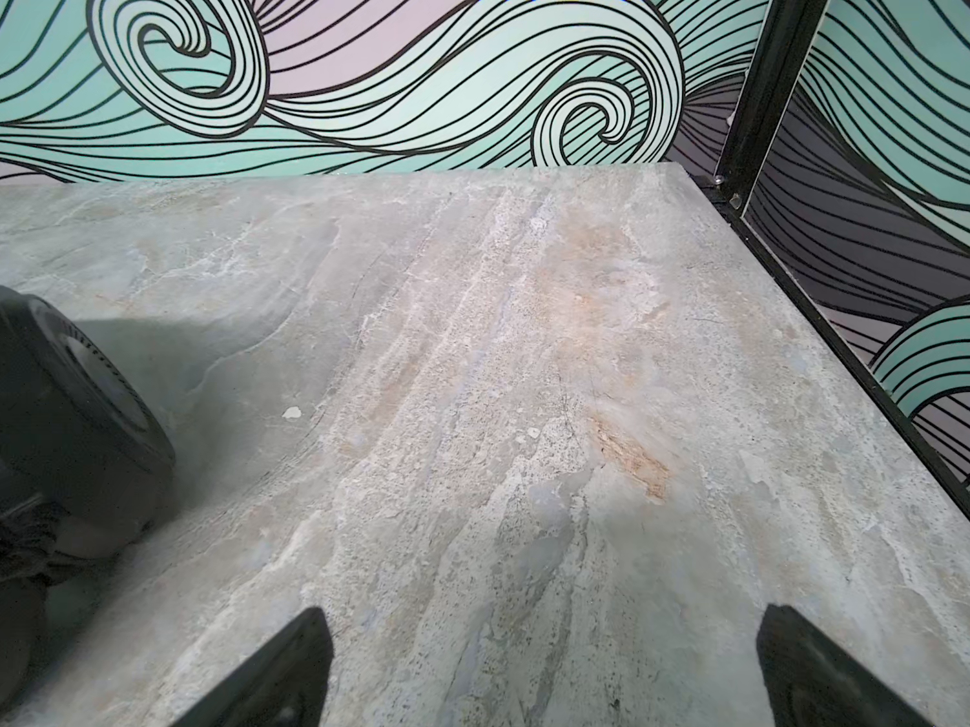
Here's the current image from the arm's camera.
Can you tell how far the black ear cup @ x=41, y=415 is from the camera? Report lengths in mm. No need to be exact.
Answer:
That's 131 millimetres.
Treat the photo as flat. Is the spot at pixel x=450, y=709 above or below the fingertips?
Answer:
In the photo, the spot at pixel x=450, y=709 is below the fingertips.
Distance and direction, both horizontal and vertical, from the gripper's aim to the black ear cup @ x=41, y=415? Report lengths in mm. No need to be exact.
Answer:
Roughly 150 millimetres to the left and 20 millimetres up.
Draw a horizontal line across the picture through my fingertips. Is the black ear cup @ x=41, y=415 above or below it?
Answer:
In the picture, the black ear cup @ x=41, y=415 is above the fingertips.
